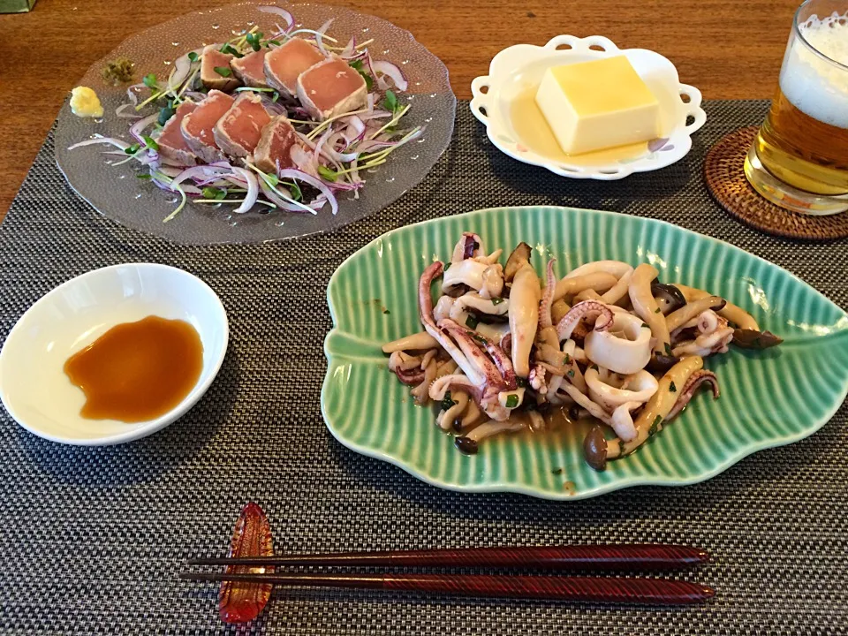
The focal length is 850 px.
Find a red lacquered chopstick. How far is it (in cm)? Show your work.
Position in the image: (497, 586)
Opposite edges: (184, 577), (714, 594)
Size in pixels = √((714 − 184)² + (594 − 577)²) = 530 px
Real size ≈ 21.9 cm
Depth = focal length × real size ÷ size in pixels = 850 × 21.9 ÷ 530 = 35.1 cm
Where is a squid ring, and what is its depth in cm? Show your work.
Position in the image: (617, 395)
Opposite edges: (589, 390), (655, 389)
Size in pixels = √((655 − 589)² + (390 − 389)²) = 66 px
Real size ≈ 3.0 cm
Depth = focal length × real size ÷ size in pixels = 850 × 3.0 ÷ 66 = 38.6 cm
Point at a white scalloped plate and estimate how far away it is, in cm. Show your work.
Position in the image: (601, 164)
Opposite edges: (471, 88), (702, 124)
Size in pixels = √((702 − 471)² + (124 − 88)²) = 234 px
Real size ≈ 14.7 cm
Depth = focal length × real size ÷ size in pixels = 850 × 14.7 ÷ 234 = 53.4 cm
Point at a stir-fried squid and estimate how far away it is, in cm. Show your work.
Position in the image: (563, 345)
Opposite edges: (386, 345), (778, 342)
Size in pixels = √((778 − 386)² + (345 − 342)²) = 392 px
Real size ≈ 18.4 cm
Depth = focal length × real size ÷ size in pixels = 850 × 18.4 ÷ 392 = 39.9 cm
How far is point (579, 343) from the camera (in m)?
0.41
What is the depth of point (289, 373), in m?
0.43
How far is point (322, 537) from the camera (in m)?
0.38
